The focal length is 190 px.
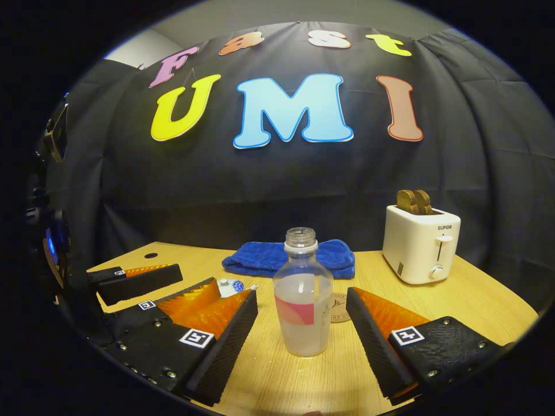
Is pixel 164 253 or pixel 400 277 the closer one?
pixel 400 277

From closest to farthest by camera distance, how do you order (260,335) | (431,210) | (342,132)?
(260,335) < (431,210) < (342,132)

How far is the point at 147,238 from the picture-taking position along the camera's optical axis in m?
0.607

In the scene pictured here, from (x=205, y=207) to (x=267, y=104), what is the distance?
376 mm

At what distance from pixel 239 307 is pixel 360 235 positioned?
16.99 inches

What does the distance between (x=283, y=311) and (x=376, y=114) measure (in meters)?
0.548

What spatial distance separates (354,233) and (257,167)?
32.4cm

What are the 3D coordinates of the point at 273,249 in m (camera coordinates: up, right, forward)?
(-0.115, -0.011, 0.443)

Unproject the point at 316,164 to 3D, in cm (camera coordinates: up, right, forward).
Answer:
(12.3, 9.6, 44.2)

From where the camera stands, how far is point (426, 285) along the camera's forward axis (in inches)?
9.28

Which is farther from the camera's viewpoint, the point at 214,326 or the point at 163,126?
the point at 163,126

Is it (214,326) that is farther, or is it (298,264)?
(298,264)

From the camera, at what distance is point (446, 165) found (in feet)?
1.226

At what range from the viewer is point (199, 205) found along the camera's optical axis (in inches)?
20.40

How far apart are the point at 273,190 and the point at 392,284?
37.3cm

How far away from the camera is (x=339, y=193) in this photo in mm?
448

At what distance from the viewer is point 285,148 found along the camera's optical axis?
1.458 ft

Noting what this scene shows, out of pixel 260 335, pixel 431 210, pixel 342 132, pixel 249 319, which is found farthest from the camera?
pixel 342 132

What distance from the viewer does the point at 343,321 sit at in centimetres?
20.7

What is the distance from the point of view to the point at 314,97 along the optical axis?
0.415m

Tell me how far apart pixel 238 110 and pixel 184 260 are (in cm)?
51.0

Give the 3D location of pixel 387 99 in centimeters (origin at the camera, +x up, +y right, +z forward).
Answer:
(37.7, 31.1, 38.1)

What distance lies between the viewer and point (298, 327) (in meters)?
0.128
